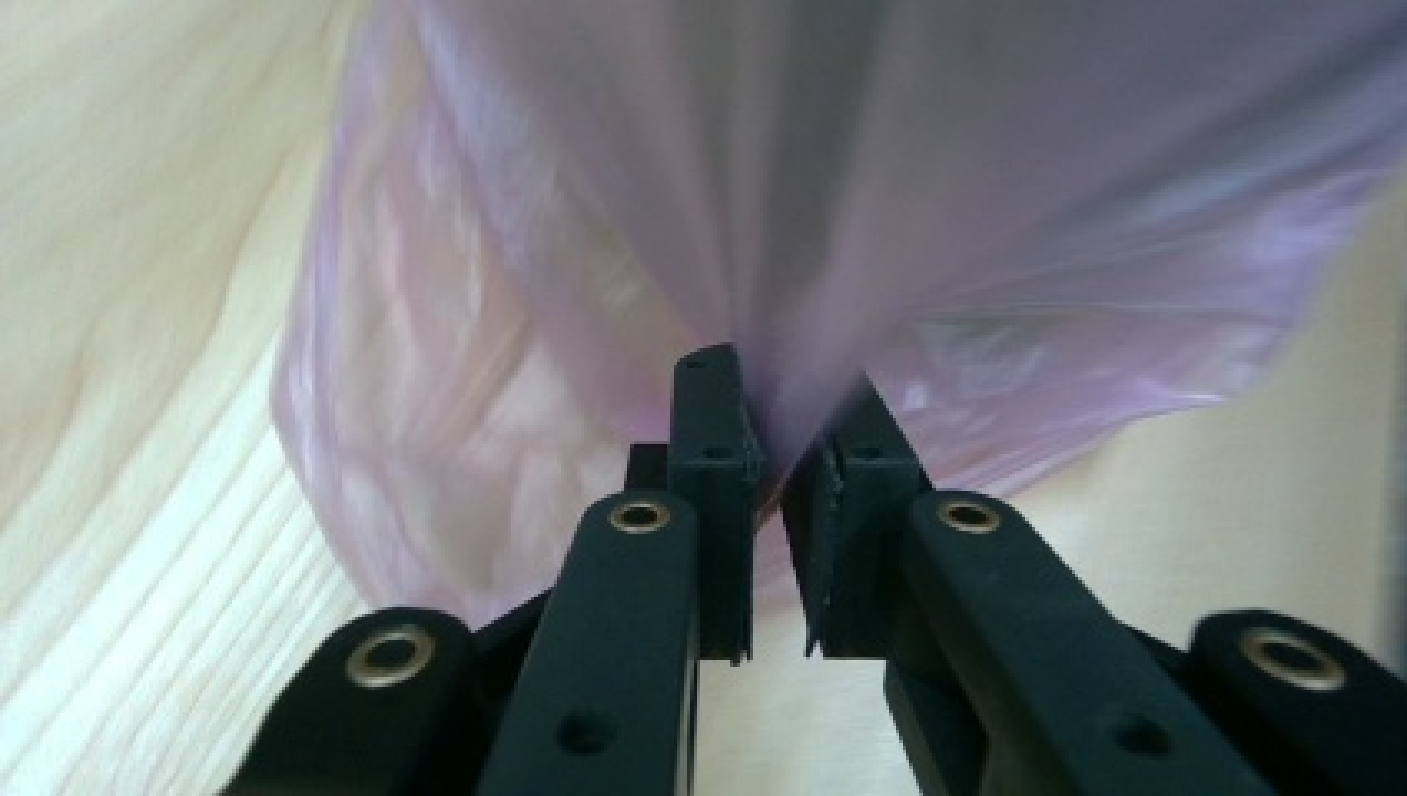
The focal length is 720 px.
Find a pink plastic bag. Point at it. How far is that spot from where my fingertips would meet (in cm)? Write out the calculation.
Where the fingertips would meet: at (767, 411), depth ≈ 11.2 cm
Pink plastic bag: at (1010, 203), depth ≈ 17.6 cm
Ahead = object depth − fingertip depth = 17.6 − 11.2 = 6.4 cm
Right of the fingertips ≈ 6.5 cm
Down from the fingertips ≈ -5.0 cm
Total distance = √(ahead² + right² + down²) = √(6.4² + 6.5² + (-5.0)²) = 10.4 cm
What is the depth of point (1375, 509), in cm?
15.9
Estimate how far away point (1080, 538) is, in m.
0.151
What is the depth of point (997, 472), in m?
0.153
